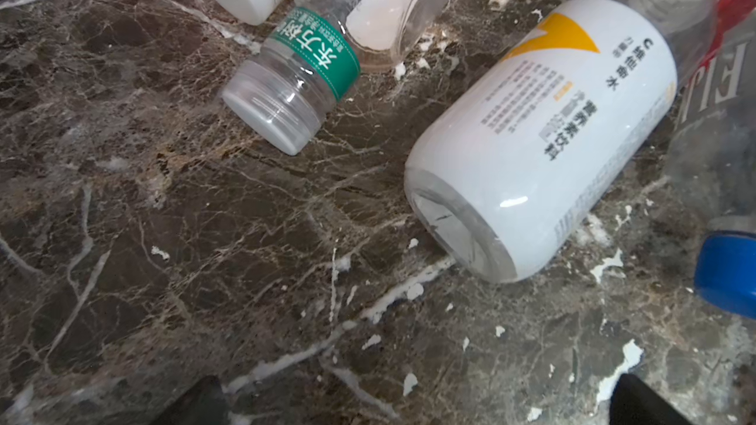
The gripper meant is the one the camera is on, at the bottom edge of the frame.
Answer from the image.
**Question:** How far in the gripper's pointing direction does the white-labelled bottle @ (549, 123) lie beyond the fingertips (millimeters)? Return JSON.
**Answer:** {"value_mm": 65}

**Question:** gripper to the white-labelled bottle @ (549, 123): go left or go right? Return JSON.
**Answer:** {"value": "right"}

